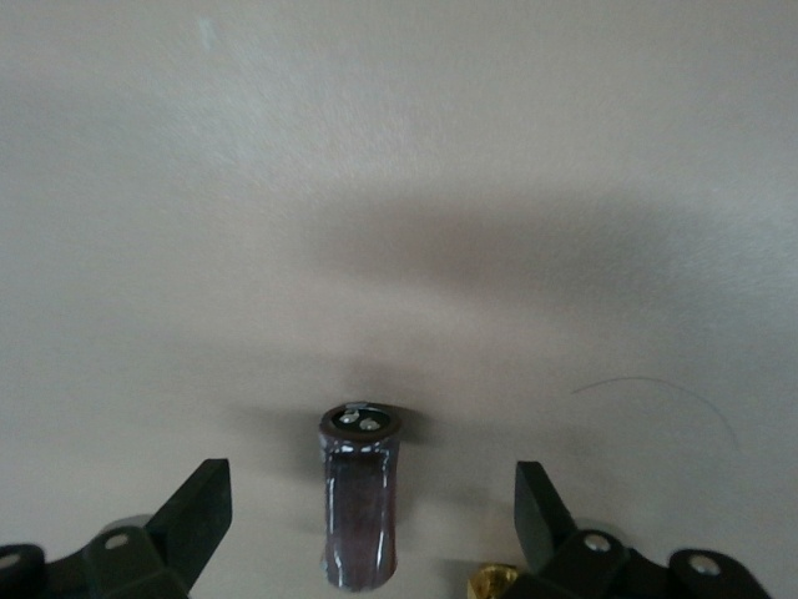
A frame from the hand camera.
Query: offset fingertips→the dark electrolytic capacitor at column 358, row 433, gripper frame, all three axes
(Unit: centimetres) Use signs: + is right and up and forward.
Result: [-0.5, 1.7, 0.5]
